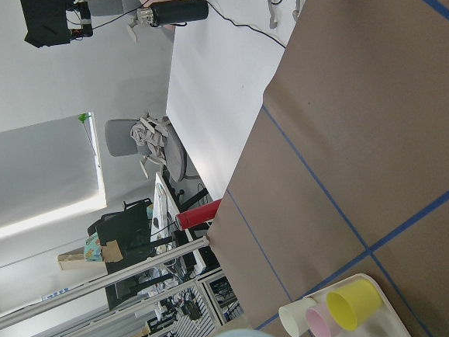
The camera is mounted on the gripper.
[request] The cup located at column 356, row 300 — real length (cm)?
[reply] My estimate is 9.7 cm.
